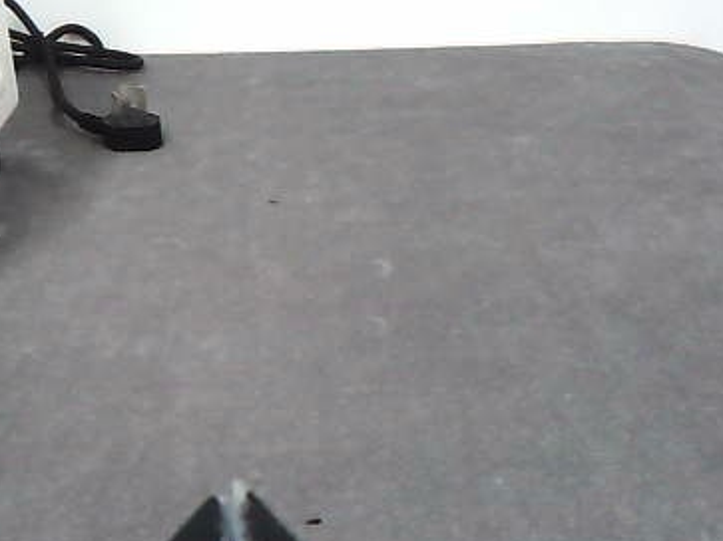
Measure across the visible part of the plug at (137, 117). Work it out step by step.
Physical size: about 3.3 cm
Edge pixels: (106, 117), (158, 117)
Size in the image = 158 - 106 = 52 px
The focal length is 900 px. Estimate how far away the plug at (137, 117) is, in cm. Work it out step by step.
Depth = focal length * physical size / size in the image = 900 * 3.3 / 52 = 57.1 cm
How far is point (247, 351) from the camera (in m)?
0.37
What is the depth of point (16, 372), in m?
0.36
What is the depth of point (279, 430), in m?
0.33
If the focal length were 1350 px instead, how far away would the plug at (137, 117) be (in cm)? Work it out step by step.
Depth = focal length * physical size / size in the image = 1350 * 3.3 / 52 = 85.7 cm
